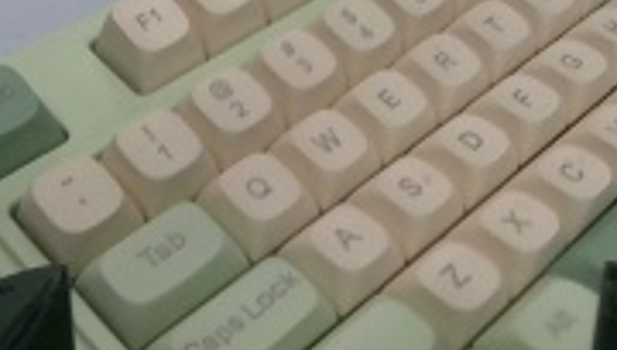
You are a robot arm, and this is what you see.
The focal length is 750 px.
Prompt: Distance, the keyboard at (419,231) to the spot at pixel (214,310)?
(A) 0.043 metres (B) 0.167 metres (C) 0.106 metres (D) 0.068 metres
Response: (A)

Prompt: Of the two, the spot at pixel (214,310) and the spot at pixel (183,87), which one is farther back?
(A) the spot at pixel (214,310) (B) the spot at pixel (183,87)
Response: (B)

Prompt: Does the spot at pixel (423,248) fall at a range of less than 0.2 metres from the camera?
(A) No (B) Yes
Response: (B)

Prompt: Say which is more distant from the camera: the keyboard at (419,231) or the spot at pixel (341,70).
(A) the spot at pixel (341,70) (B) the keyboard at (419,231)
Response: (A)

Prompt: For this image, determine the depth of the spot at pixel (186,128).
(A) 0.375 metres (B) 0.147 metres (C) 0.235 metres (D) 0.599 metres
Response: (B)

